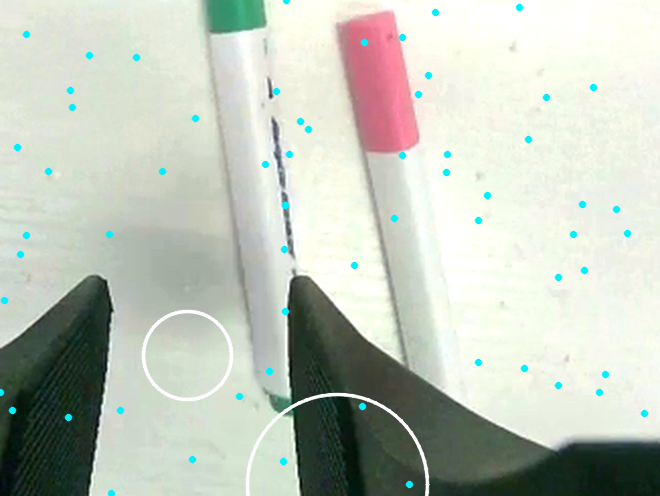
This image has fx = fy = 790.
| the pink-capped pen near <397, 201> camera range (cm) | 19 |
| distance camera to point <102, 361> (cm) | 14 |
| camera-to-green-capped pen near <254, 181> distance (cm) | 18 |
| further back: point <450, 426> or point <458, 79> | point <458, 79> |
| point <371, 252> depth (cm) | 20 |
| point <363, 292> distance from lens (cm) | 20 |
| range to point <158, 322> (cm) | 19 |
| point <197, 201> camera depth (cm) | 18 |
